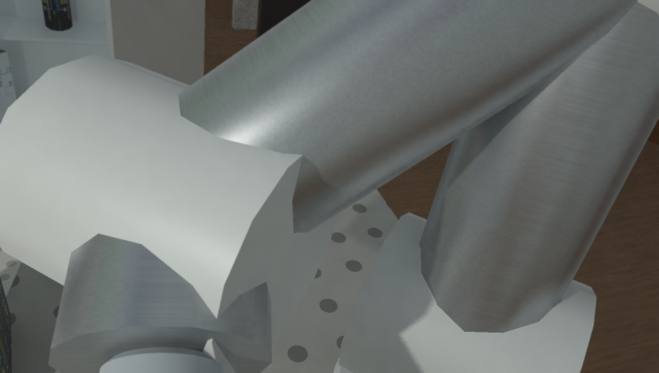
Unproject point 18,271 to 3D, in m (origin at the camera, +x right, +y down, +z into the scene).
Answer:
(-0.255, 0.070, 0.449)

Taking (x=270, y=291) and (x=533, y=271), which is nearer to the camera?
(x=270, y=291)

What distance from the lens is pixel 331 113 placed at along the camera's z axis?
0.641 ft

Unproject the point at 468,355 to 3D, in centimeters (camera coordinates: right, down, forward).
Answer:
(7.1, 8.6, 27.9)

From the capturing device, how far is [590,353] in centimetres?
157.0

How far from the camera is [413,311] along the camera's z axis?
11.37 inches

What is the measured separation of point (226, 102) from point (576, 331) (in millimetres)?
205

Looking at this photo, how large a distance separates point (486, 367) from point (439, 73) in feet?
0.525

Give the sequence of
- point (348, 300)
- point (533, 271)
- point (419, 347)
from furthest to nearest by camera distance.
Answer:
point (348, 300), point (419, 347), point (533, 271)

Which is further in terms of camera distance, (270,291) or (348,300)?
(348,300)

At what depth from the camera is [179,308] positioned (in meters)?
0.180

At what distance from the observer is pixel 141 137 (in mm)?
202

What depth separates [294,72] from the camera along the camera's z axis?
0.197 m

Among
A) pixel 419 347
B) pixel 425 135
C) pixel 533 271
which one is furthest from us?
pixel 419 347

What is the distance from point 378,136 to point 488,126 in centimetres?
6.9

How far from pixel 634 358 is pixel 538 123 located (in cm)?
165.2

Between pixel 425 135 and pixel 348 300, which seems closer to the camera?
pixel 425 135

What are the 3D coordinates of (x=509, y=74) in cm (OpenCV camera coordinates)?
(6.6, -4.1, 20.0)

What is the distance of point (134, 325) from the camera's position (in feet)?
0.570

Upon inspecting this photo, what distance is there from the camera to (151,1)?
1.306 m

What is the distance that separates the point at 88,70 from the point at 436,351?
213 millimetres

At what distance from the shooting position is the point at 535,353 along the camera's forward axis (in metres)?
0.271

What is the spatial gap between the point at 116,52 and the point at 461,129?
1191 millimetres
